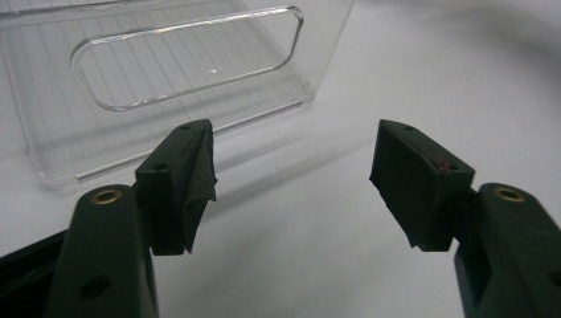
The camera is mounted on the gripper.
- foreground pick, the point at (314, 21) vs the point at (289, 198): the point at (289, 198)
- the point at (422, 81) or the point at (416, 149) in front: the point at (416, 149)
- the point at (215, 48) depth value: 19.3 cm
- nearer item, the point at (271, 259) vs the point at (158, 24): the point at (271, 259)
